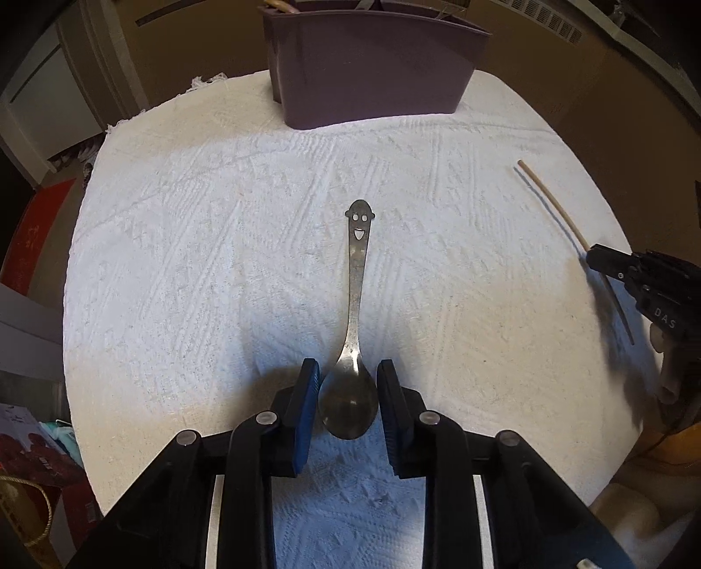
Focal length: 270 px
the surface at 329,272 range from camera:
15.0cm
the surface at 515,177 range from camera:
19.6cm
the surface at 243,194 range from camera:
16.3cm
